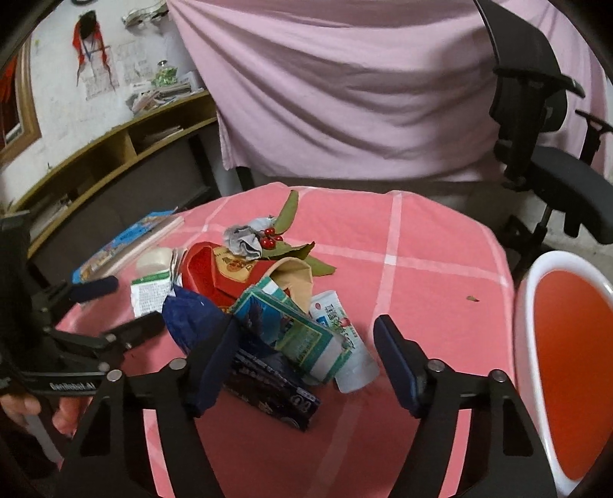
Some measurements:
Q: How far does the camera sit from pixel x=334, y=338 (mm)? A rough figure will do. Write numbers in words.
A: one hundred eight millimetres
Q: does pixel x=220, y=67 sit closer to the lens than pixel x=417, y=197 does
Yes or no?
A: no
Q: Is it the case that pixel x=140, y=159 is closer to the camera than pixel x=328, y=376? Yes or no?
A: no
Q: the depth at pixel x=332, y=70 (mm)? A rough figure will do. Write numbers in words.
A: six hundred thirty millimetres
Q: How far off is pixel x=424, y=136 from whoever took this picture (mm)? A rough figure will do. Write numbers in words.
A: six hundred ninety-two millimetres
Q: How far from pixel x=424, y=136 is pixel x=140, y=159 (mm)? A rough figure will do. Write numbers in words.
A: nine hundred ninety-eight millimetres
